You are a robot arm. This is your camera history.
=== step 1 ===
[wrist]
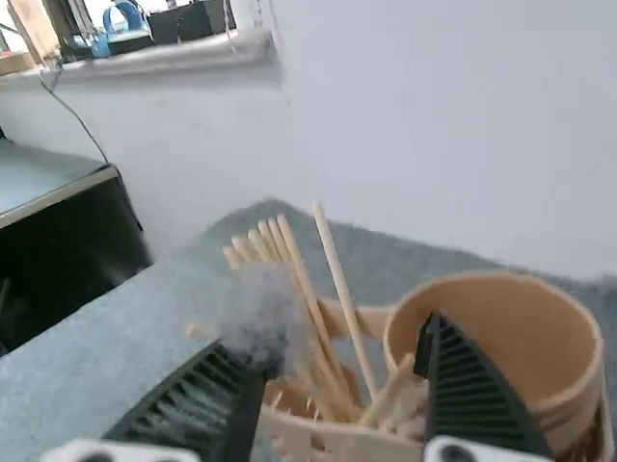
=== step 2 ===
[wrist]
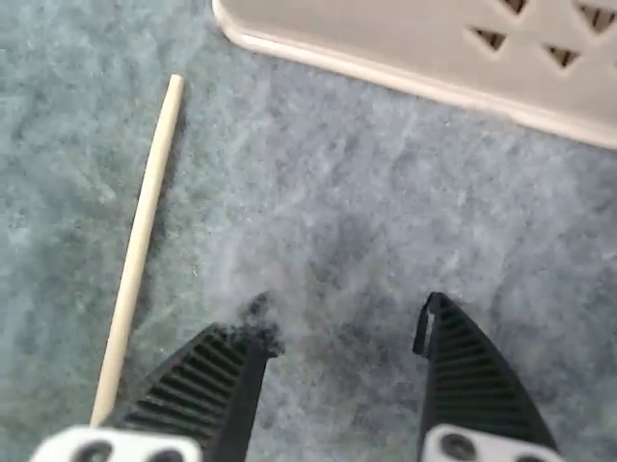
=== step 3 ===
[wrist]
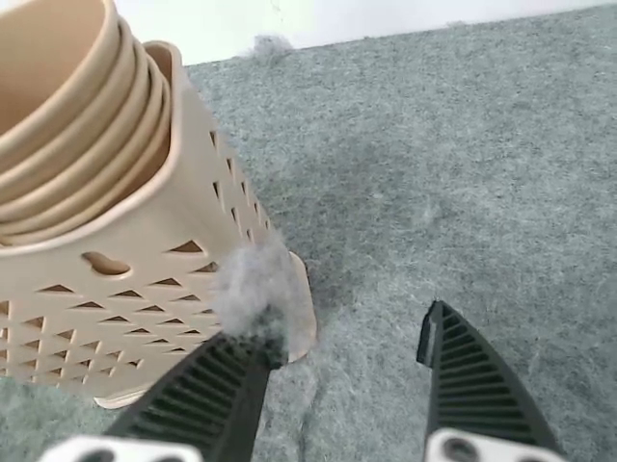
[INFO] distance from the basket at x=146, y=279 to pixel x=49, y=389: 19.3 cm.
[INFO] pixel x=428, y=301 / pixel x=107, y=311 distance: 16.3 cm.
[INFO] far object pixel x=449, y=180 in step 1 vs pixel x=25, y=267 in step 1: Pixel x=25, y=267 in step 1.
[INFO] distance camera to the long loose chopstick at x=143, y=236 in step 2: 13.8 cm.
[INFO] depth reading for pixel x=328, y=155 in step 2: 13.5 cm.
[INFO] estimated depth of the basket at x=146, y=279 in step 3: 14.4 cm.
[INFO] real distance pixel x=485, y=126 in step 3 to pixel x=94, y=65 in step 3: 25.5 cm.
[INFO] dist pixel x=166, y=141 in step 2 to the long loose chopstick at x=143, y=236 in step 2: 3.1 cm.
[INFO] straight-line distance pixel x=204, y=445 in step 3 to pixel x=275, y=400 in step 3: 16.4 cm.
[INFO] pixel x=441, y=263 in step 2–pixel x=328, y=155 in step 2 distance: 4.7 cm.
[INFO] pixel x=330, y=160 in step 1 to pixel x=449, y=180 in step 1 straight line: 17.2 cm.
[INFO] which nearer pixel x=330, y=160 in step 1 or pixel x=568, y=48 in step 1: Pixel x=568, y=48 in step 1.
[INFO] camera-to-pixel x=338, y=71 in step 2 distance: 13.6 cm.
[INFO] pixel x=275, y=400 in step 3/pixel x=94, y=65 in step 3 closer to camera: Pixel x=94, y=65 in step 3.
